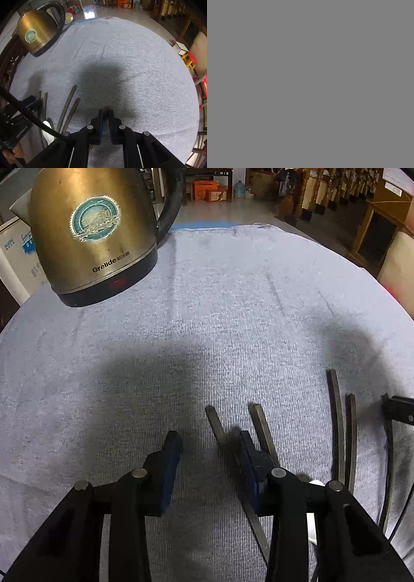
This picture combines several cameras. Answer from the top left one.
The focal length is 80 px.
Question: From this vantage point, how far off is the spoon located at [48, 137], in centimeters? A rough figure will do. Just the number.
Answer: 12

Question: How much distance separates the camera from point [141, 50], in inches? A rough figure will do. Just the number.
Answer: 6

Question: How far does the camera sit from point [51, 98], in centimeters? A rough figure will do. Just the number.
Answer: 15

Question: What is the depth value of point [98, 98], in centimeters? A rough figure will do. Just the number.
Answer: 14

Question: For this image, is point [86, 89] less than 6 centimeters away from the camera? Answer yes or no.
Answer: no

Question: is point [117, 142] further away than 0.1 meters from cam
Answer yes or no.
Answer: no

